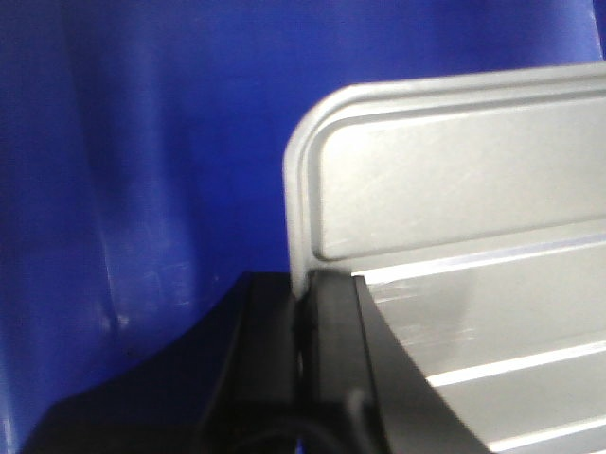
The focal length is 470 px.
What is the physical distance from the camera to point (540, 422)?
159 mm

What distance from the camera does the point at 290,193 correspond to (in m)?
0.115

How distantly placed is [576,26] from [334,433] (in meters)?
0.357

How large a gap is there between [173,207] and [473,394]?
7.96 inches

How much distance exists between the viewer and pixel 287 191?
116mm

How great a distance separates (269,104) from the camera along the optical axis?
303 mm

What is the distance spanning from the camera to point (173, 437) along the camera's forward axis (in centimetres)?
5.3

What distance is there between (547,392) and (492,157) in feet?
0.288

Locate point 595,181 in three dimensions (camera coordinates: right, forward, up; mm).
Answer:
(89, 137, 7)

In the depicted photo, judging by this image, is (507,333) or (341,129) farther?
(507,333)

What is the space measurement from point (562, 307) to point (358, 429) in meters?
0.117

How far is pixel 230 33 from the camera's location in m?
0.301

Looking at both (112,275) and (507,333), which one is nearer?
(507,333)

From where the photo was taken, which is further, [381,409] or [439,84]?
[439,84]

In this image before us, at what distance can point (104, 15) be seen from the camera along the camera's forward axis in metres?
0.291

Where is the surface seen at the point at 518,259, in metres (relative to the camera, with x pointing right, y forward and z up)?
(0.069, 0.142, -0.016)

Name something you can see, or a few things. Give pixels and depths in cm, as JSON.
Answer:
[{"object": "blue box", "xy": [141, 171], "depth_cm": 29.2}, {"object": "silver tray", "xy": [454, 180], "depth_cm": 12.9}]

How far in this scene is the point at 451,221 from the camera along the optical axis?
133 mm
